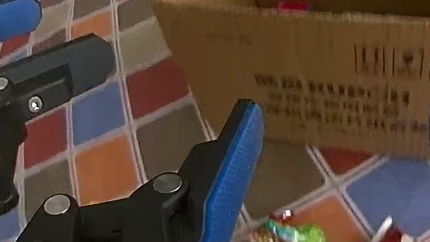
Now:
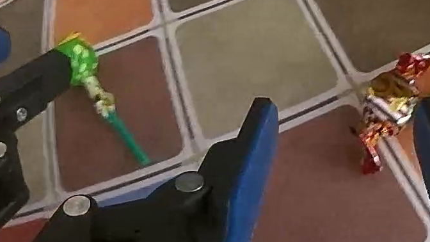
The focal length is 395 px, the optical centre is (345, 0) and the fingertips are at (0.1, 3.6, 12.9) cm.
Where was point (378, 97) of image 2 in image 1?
[258, 237]
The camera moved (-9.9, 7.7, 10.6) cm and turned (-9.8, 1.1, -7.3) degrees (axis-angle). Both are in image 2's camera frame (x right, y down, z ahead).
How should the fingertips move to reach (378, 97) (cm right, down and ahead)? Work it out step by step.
Match in image 1: (258, 237)
Lens distortion: too large to triangulate
Estimated depth ≈ 14.9 cm
Right of the camera = (x - centre x) * depth / focal length = (378 - 345) * 14.9 / 395 = 1.2 cm
Down from the camera = (y - centre y) * depth / focal length = (97 - 0) * 14.9 / 395 = 3.7 cm
Offset = (right, down, depth) - fingertips = (1.2, 3.7, 14.9) - (0.1, 3.6, 12.9) = (1.1, 0.1, 2.0) cm
Is that point where the fingertips would close? no
